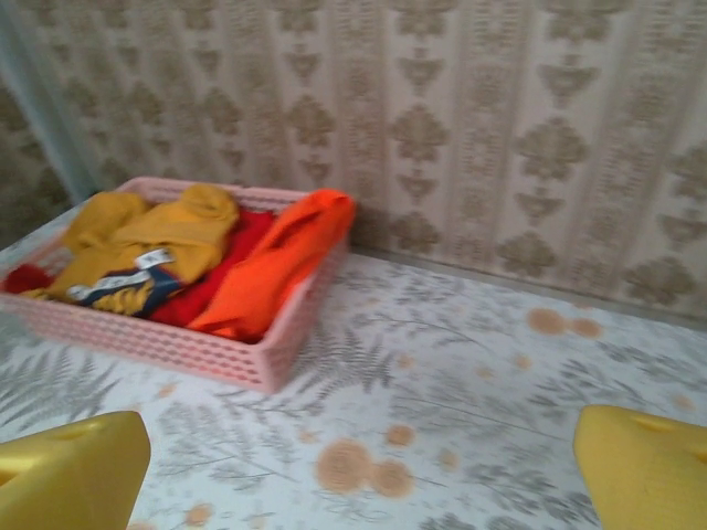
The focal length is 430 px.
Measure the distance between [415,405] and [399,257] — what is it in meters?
0.232

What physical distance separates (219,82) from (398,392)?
0.449m

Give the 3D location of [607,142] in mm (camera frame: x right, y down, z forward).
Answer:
(242, -118, 413)

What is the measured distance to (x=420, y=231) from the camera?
569mm

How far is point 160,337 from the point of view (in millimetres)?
408

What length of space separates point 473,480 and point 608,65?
0.374 meters

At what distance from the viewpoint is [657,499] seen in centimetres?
7.1

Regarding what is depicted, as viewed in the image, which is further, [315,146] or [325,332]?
[315,146]

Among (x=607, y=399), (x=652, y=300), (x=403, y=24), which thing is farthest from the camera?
(x=652, y=300)

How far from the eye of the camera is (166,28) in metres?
0.545

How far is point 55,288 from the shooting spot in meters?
0.478

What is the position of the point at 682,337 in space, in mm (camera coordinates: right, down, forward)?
(336, 75, 440)

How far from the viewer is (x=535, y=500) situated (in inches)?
13.02

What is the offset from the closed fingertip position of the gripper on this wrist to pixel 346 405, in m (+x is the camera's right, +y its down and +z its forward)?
(-0.011, 0.098, 0.314)

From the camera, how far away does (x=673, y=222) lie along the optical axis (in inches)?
16.96

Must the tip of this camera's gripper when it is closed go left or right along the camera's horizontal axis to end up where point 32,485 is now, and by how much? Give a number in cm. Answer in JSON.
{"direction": "left", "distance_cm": 4.9}

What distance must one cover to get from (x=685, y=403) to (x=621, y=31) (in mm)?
331

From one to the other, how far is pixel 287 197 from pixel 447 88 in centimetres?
23.5

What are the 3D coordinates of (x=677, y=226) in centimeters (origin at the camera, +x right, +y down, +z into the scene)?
(32.5, -3.8, 43.2)

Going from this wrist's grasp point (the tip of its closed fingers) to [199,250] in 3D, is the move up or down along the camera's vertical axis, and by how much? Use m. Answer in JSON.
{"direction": "up", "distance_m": 0.051}

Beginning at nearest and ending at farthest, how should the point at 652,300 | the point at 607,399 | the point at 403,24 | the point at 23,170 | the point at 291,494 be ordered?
the point at 291,494, the point at 607,399, the point at 403,24, the point at 652,300, the point at 23,170

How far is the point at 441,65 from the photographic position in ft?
1.423

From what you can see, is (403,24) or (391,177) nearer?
(403,24)

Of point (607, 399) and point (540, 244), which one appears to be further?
point (540, 244)

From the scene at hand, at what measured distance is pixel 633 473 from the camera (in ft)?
0.251

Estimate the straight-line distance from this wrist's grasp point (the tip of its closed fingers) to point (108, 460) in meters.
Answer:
0.050

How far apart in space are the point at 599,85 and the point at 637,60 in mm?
33
